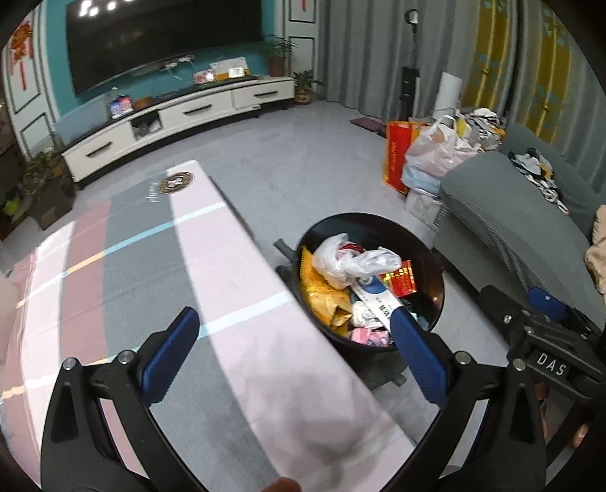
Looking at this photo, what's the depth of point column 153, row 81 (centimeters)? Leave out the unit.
126.6
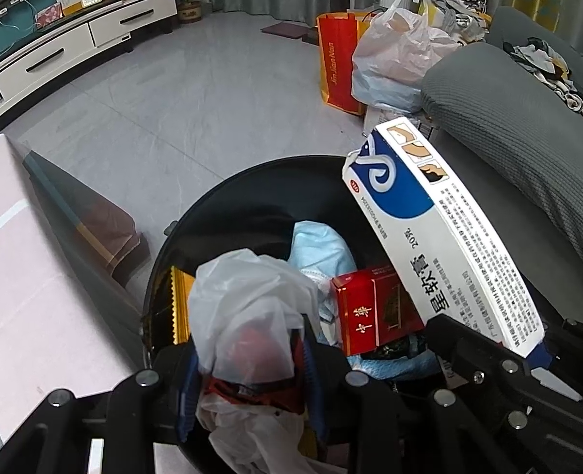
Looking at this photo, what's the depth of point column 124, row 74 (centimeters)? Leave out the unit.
116.7
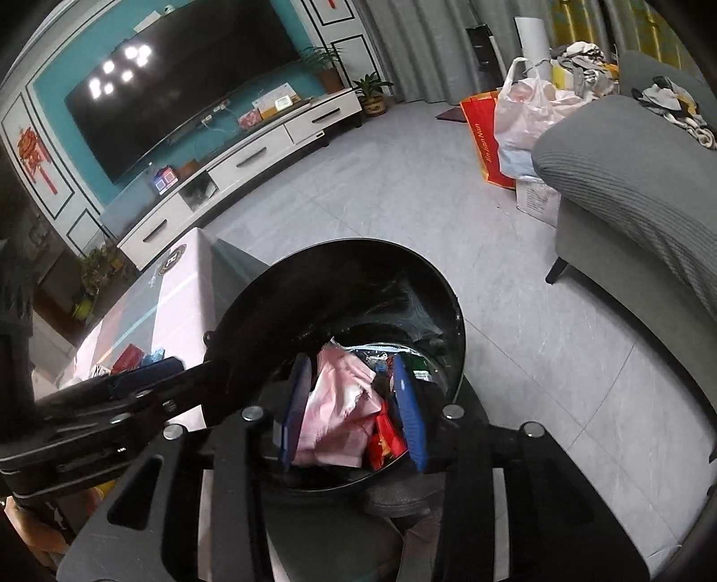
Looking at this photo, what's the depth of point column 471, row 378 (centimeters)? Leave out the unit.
53.1
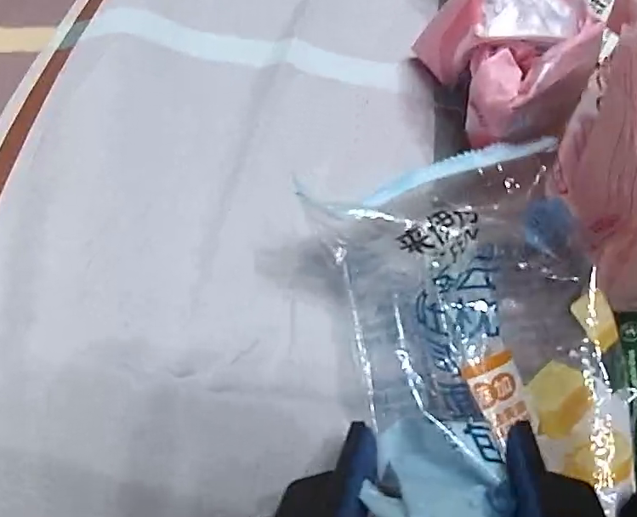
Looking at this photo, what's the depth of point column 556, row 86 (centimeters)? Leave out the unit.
13.4
